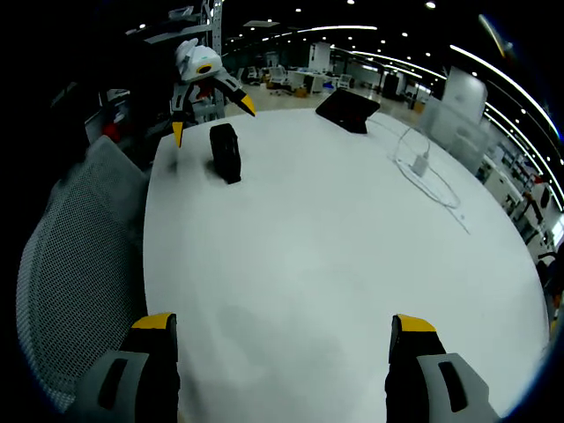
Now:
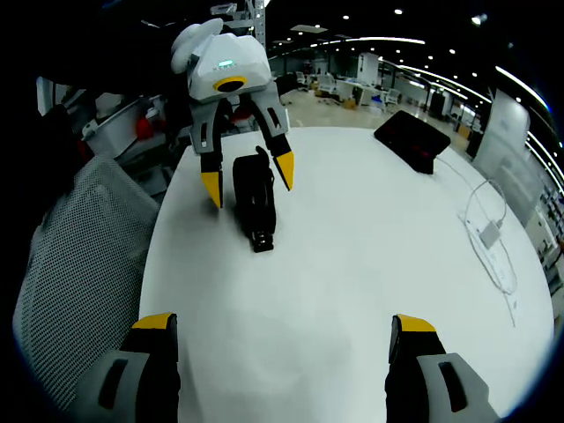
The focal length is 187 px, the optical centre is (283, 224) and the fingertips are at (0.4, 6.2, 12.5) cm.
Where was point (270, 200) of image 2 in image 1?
[236, 150]
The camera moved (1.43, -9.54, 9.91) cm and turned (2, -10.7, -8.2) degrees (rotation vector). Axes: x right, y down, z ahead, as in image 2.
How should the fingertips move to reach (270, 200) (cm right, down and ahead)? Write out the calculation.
Match in image 1: (236, 150)
Lens distortion: too large to triangulate
Estimated depth ≈ 20.9 cm
Right of the camera = (x - centre x) * depth / focal length = (270 - 283) * 20.9 / 187 = -1.5 cm
Down from the camera = (y - centre y) * depth / focal length = (200 - 224) * 20.9 / 187 = -2.7 cm
Offset = (right, down, depth) - fingertips = (-1.5, -2.7, 20.9) - (0.4, 6.2, 12.5) = (-1.9, -8.9, 8.4) cm
Would the fingertips close on that exact spot? no
